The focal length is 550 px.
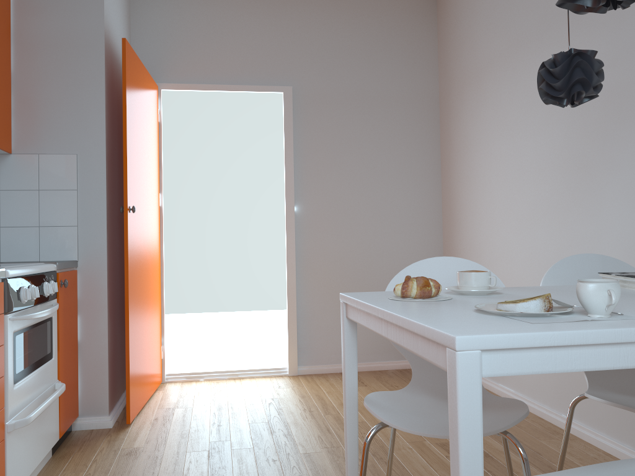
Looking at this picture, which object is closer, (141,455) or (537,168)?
(141,455)

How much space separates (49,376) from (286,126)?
7.56 feet

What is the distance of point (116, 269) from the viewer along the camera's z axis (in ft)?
10.3

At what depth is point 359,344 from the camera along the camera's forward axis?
3.99m

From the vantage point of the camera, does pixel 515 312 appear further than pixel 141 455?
No

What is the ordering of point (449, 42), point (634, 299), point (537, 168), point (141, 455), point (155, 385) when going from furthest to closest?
1. point (449, 42)
2. point (155, 385)
3. point (537, 168)
4. point (141, 455)
5. point (634, 299)

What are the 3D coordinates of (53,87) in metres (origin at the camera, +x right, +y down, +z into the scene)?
(-1.28, -0.75, 2.84)

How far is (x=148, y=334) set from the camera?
331 cm

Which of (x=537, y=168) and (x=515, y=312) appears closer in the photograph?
(x=515, y=312)

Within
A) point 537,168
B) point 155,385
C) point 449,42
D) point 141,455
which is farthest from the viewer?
point 449,42

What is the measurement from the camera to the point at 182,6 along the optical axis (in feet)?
12.6

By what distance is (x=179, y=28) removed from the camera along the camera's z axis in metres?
3.85

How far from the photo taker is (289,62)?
13.0 ft

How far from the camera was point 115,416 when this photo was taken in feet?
9.58

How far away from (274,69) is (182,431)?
2509 mm

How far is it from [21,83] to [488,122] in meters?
2.65

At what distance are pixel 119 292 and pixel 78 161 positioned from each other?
81 cm

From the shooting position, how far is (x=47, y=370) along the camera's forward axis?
2.30 meters

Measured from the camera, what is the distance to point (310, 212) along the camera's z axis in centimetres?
396

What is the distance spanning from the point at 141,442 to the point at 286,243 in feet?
5.60

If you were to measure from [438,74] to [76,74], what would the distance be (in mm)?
2571

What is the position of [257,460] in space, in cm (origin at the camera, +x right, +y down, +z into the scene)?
(-19, 98, 236)

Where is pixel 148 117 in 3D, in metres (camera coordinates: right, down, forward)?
(-0.95, -0.71, 3.43)
